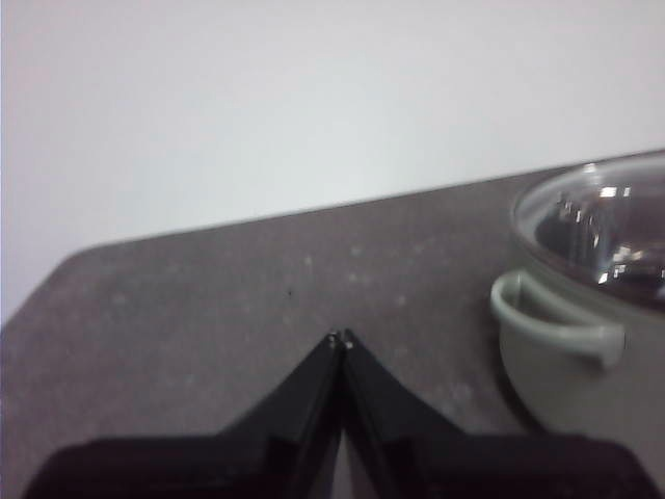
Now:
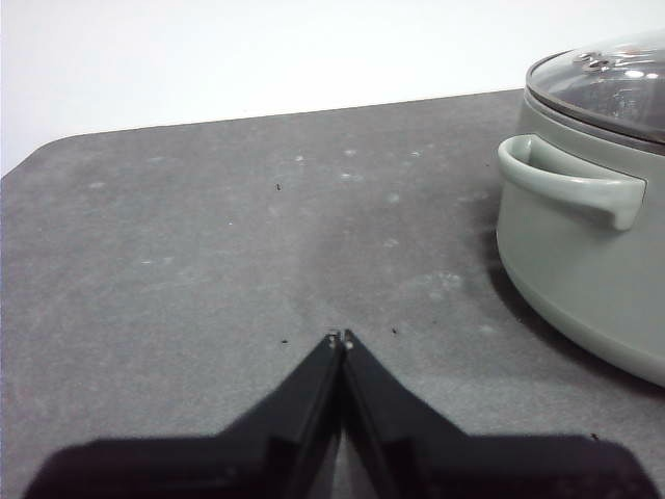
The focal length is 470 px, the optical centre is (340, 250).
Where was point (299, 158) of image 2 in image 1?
[308, 261]
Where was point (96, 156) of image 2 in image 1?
[117, 266]
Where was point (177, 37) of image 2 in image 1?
[191, 152]
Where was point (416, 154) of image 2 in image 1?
[418, 251]
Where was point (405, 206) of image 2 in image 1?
[412, 309]
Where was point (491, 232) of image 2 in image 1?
[496, 338]
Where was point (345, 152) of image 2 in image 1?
[351, 252]
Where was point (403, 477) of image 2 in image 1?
on the gripper
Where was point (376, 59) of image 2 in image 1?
[375, 158]
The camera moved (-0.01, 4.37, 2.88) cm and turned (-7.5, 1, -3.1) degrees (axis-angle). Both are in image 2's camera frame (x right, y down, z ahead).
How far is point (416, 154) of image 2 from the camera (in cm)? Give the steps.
In image 1: (418, 251)
Lens distortion: small
With the camera's turn undone = (418, 251) rotated by (7.5, -1, 3.1) degrees = (412, 193)
Shift in y = 193 - 154 = 39 px
Pixels from centre = 193 - 250 = -57 px
Depth = (focal length * move down - pixels from centre * move ahead) / shift = (470 * 4.37 - (-57) * 2.88) / 39 = (2053.9 - (-164.16)) / 39 = 2218.06 / 39 = 56.9 cm
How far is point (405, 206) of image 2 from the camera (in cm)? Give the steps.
In image 1: (412, 309)
Lens distortion: small
With the camera's turn undone = (412, 309) rotated by (7.5, -1, 3.1) degrees = (401, 251)
Shift in y = 251 - 206 = 45 px
Pixels from centre = 251 - 250 = 1 px
Depth = (focal length * move down - pixels from centre * move ahead) / shift = (470 * 4.37 - 1 * 2.88) / 45 = (2053.9 - 2.88) / 45 = 2051.02 / 45 = 45.6 cm
